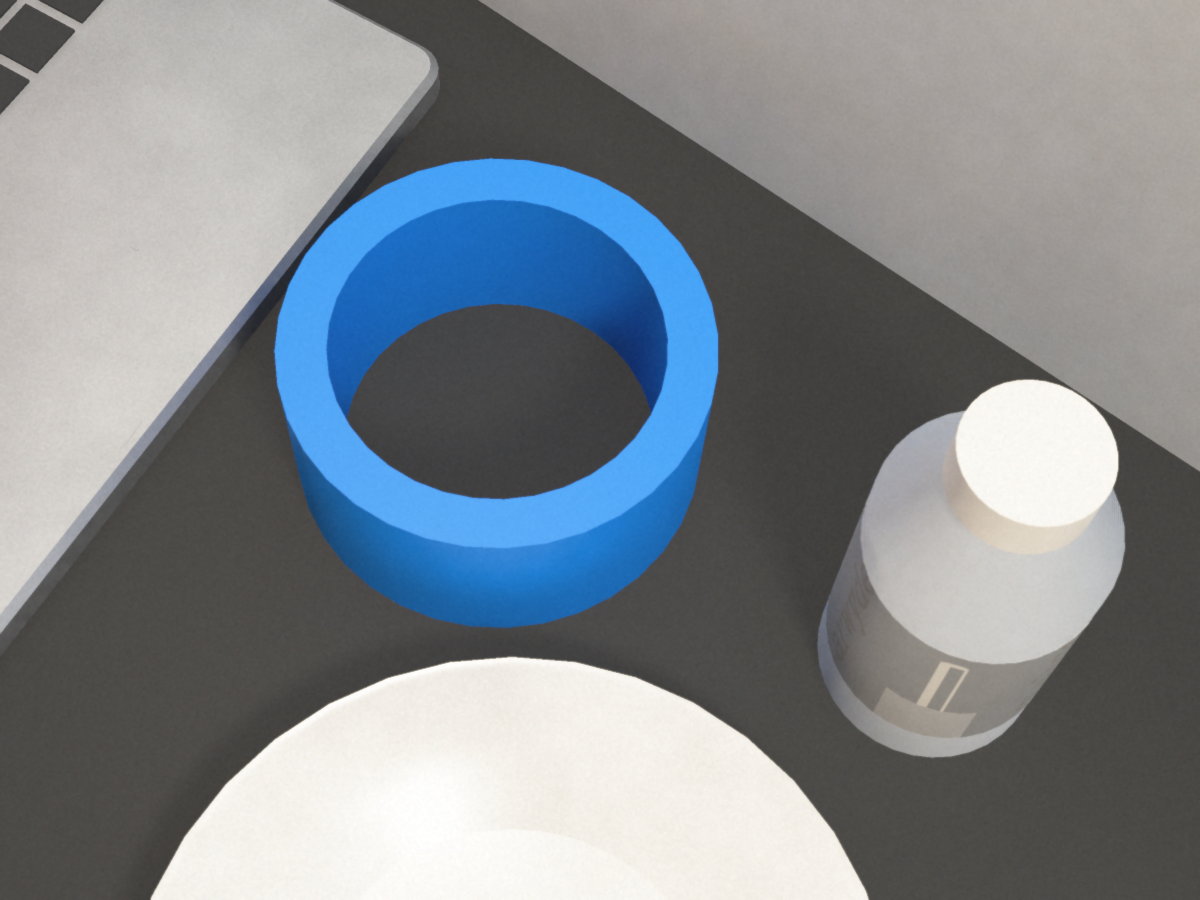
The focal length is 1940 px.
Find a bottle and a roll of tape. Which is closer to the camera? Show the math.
Bottle: at (973, 569), depth ≈ 36.8 cm
Roll of tape: at (488, 259), depth ≈ 47.1 cm
Depths: 36.8 < 47.1
Closer to the camera: bottle
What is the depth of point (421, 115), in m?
0.511
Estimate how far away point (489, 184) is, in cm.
44.9
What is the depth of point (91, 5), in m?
0.511
